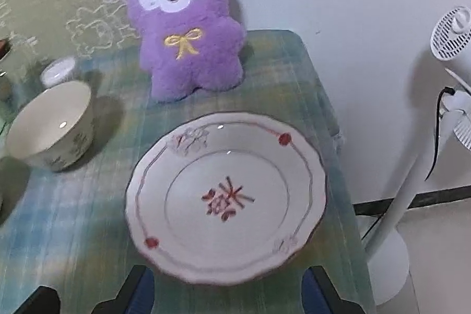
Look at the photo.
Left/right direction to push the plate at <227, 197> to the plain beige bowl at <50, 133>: left.
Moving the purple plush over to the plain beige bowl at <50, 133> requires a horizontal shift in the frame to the left.
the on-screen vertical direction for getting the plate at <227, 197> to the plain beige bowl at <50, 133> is up
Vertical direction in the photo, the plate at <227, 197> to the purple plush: up.
